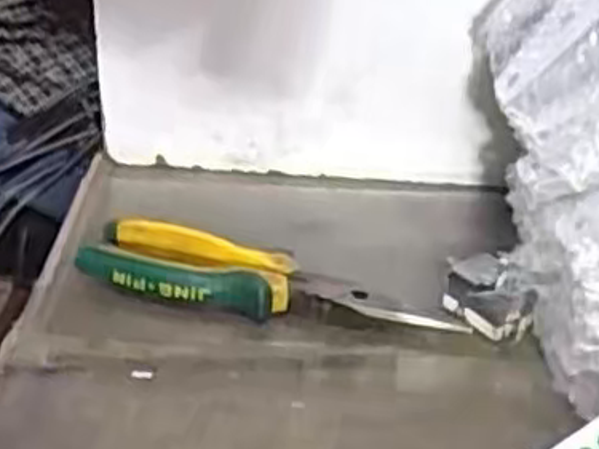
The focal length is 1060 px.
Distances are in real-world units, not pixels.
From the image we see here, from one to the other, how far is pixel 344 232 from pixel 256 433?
16.9cm

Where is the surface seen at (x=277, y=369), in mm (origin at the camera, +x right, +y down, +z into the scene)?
(-10, 68, 491)

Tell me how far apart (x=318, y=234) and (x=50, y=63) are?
0.60 meters

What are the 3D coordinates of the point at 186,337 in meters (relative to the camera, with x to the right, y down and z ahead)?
(-0.054, 0.055, 0.512)

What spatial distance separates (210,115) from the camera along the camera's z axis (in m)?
0.66

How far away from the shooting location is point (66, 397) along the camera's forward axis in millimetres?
470

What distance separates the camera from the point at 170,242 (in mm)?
558

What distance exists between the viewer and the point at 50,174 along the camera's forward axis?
2.318 feet

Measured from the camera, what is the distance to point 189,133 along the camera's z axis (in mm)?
669

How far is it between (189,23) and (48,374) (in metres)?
0.24

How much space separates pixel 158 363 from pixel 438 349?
13.4 cm

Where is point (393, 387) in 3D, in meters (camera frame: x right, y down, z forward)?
(0.043, 0.075, 0.482)

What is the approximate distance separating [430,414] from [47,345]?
0.590ft

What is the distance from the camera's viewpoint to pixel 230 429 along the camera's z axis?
0.46 meters

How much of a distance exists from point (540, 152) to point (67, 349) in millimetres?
244

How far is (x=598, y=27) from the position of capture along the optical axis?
0.48 m

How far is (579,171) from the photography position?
0.50 meters

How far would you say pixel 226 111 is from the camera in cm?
65.0
